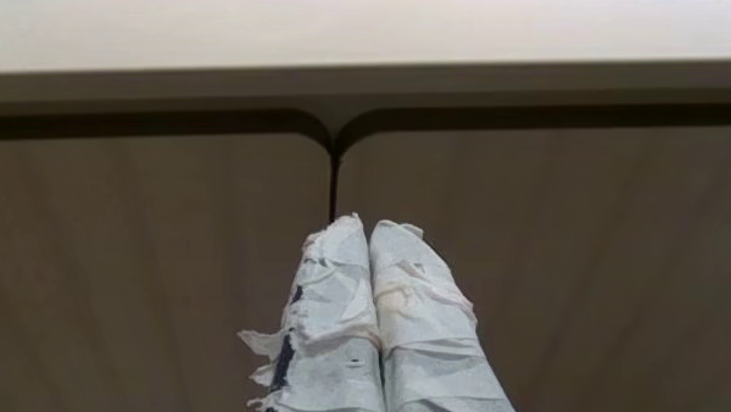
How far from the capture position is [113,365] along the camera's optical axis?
507 millimetres

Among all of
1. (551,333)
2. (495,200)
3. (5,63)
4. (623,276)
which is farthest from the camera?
(551,333)

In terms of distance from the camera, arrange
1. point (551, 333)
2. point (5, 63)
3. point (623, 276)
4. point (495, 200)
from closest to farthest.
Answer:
point (5, 63)
point (495, 200)
point (623, 276)
point (551, 333)

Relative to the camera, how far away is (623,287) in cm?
48.2

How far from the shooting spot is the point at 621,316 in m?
0.51

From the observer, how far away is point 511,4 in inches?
14.66

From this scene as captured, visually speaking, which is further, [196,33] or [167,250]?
[167,250]

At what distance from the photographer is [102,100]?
13.77 inches

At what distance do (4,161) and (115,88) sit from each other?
0.236 feet

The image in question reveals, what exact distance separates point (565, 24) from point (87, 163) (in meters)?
0.22

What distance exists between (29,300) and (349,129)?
21.9cm

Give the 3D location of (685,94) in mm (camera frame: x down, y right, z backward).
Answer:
(-49, 144, -380)

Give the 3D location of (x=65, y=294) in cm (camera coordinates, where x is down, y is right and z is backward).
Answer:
(5.0, -17.3, -44.3)

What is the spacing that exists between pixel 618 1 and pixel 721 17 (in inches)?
1.79

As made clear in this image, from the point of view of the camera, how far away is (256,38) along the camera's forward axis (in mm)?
348

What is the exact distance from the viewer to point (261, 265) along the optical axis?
0.44m

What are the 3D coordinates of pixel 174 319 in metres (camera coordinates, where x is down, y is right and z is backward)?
(0.069, -0.116, -0.471)

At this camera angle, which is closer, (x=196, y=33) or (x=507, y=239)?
(x=196, y=33)

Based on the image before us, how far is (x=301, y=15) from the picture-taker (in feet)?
1.18

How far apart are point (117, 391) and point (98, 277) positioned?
0.450 ft

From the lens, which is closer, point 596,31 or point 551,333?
point 596,31

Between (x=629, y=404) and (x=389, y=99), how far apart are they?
14.45 inches

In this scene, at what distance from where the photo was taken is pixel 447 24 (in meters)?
0.36
